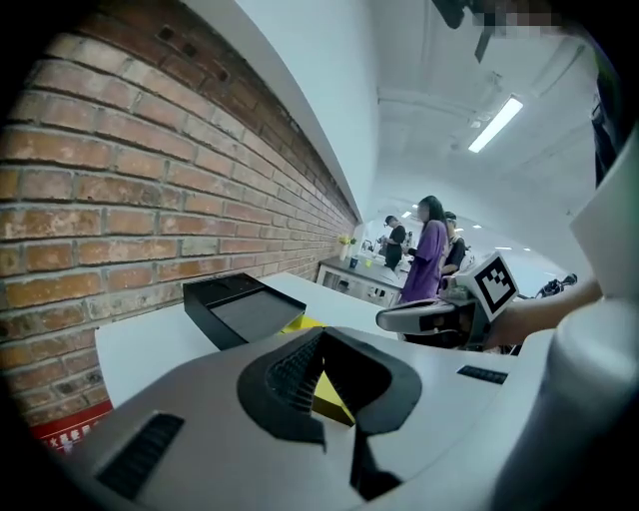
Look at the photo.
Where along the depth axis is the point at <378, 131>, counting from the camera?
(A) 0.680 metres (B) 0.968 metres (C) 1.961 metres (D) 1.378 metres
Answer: C
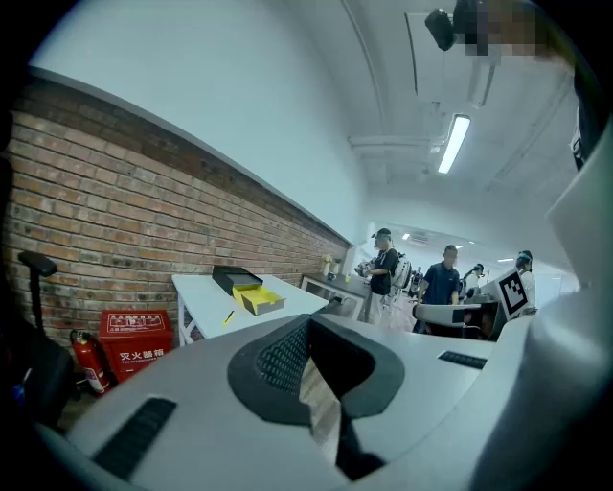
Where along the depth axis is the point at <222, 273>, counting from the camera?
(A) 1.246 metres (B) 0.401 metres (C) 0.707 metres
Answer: C
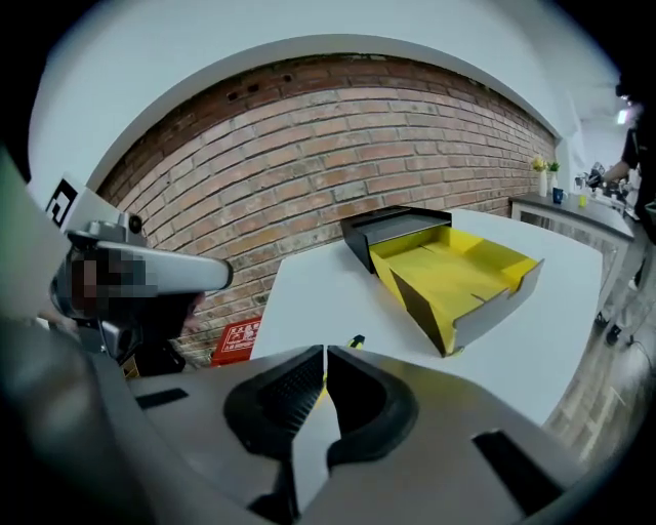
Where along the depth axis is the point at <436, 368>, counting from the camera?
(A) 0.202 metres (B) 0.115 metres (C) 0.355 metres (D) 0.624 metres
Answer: B
